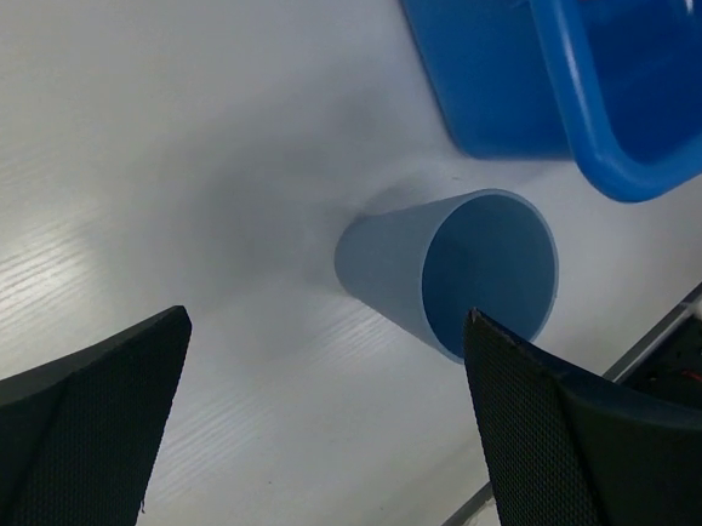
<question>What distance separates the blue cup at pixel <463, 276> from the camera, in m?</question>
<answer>0.304 metres.</answer>
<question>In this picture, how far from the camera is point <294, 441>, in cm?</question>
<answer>33.2 centimetres.</answer>
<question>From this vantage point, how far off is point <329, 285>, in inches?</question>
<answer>13.1 inches.</answer>
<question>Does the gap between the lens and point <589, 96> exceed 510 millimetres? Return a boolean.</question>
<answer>False</answer>
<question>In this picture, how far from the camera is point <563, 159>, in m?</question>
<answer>0.275 metres.</answer>
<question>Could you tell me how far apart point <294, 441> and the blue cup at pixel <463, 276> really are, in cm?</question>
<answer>16.3 centimetres.</answer>
